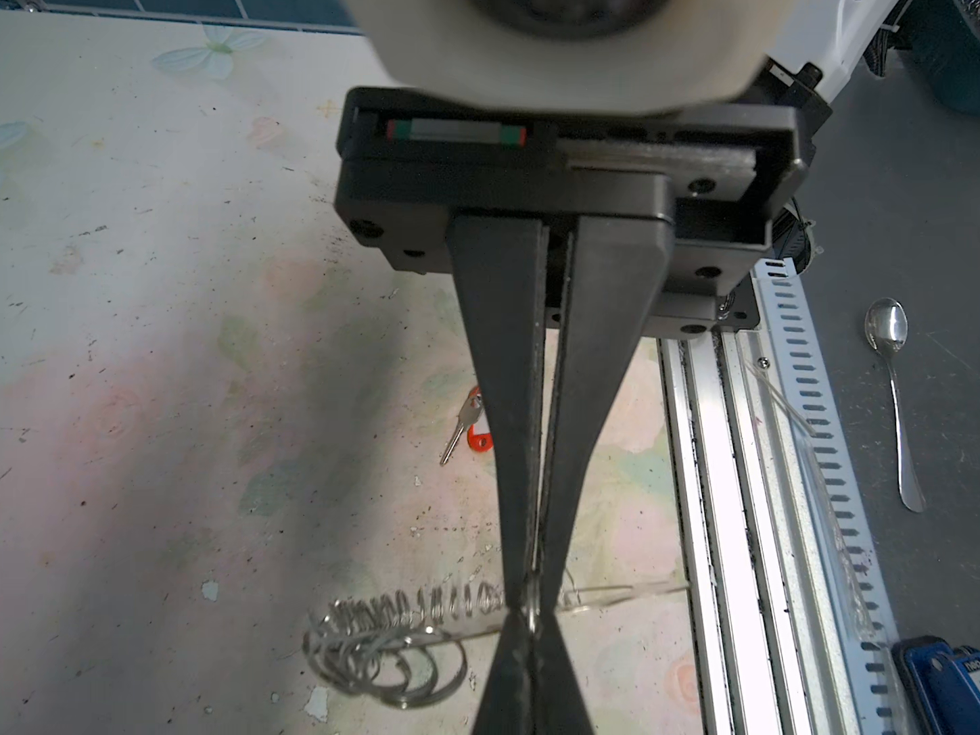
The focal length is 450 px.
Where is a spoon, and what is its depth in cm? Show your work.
Position in the image: (884, 319)
Edges: (883, 299), (903, 502)
Apparent size = sqrt((903 - 883)**2 + (502 - 299)**2) = 204 px
Physical size ~ 15.5 cm
Depth = focal length * physical size / apparent size = 450 * 15.5 / 204 = 34.2 cm
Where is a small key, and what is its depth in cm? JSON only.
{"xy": [465, 415], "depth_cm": 33.2}
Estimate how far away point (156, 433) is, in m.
0.313
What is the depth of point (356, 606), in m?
0.279
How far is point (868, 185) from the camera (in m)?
0.463
